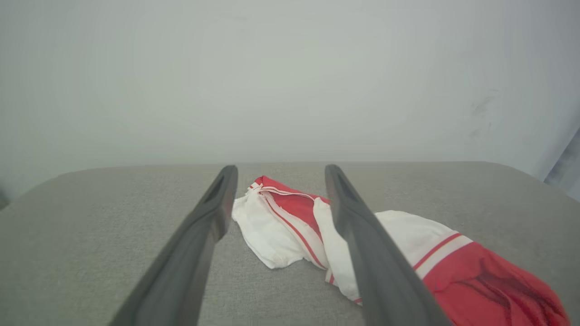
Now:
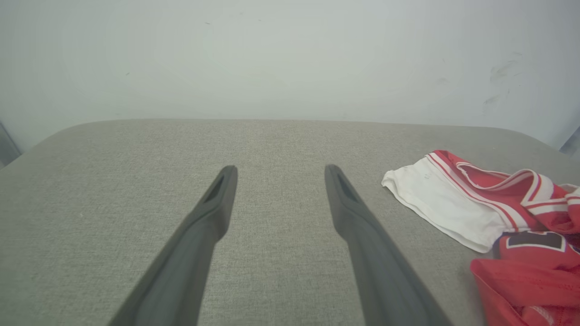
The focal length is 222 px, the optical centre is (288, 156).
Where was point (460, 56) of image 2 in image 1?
[440, 95]
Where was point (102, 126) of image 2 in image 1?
[89, 176]
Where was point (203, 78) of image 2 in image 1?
[194, 122]
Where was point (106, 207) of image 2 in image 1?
[86, 273]
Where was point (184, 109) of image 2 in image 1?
[175, 153]
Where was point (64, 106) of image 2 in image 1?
[53, 152]
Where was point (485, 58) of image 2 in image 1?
[464, 95]
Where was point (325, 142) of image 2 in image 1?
[314, 188]
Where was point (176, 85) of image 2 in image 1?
[167, 130]
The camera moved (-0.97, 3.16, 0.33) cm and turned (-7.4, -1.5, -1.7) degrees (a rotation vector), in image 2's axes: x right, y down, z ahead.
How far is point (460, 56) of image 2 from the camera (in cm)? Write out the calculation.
In image 1: (440, 95)
Lens distortion: too large to triangulate
Depth by eye ≈ 58.6 cm
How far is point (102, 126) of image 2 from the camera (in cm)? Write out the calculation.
In image 1: (89, 176)
Lens distortion: too large to triangulate
Depth by eye ≈ 41.1 cm
